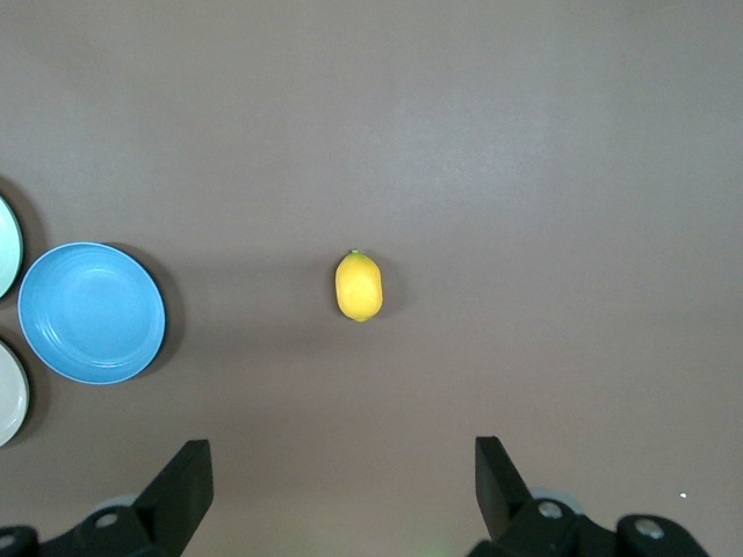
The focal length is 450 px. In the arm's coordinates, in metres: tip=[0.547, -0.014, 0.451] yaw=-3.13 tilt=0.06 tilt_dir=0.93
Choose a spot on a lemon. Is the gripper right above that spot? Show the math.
Lemon: at (356, 273)
Going straight down, the gripper lands at: (373, 276)
Error right in the image ~ -0.020 m
Error up in the image ~ 0.004 m
Image right, in the arm's axes = (cos(yaw), sin(yaw)) = (cos(-3.13), sin(-3.13)) = (-1.000, -0.012)
Image up, in the arm's axes = (-sin(yaw), cos(yaw)) = (0.012, -1.000)
Move = error right * image right + error up * image up = -0.020 * (-1.000, -0.012) + 0.004 * (0.012, -1.000) = (0.020, -0.004) m
New position = tip + move = (0.547, -0.014) + (0.020, -0.004) = (0.567, -0.018) m
Length of the move = sqrt(0.020**2 + (-0.004)**2) = 0.02040 m
Lined up (within 0.02 m)? 0.02040 >= 0.02, so no
